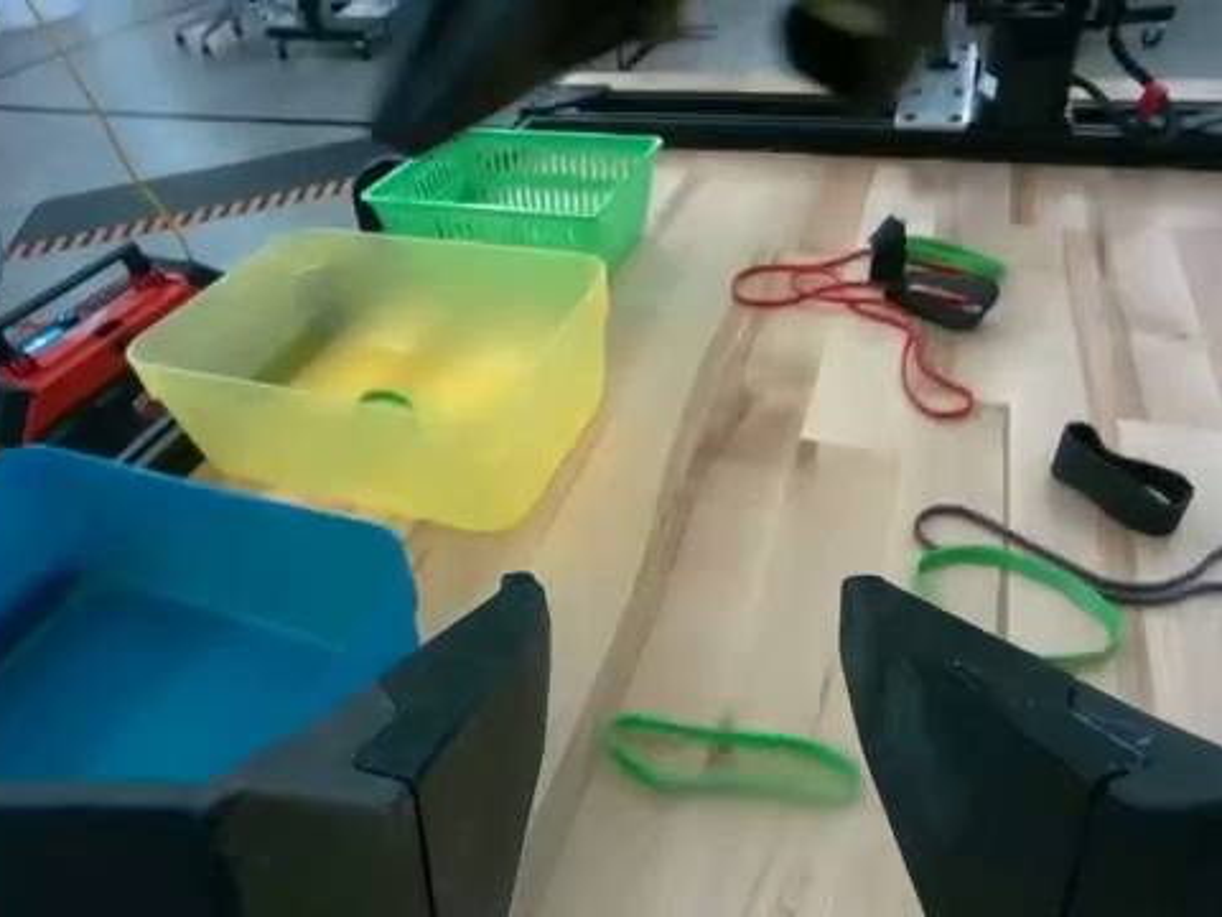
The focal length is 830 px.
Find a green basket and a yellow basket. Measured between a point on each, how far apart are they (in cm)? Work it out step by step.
Green basket: pixel (546, 189), depth: about 54.5 cm
Yellow basket: pixel (375, 373), depth: about 43.4 cm
Offset in the image plane: about 15.6 cm
Depth offset = 54.5 - 43.4 = 11.1 cm
Distance = sqrt(offset in the image plane^2 + depth offset^2) = sqrt(15.6^2 + 11.1^2) = 19.1 cm
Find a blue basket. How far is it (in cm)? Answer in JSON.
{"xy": [110, 620], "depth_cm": 32.0}
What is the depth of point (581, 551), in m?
0.329
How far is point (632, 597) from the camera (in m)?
0.309
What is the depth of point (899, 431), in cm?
36.5
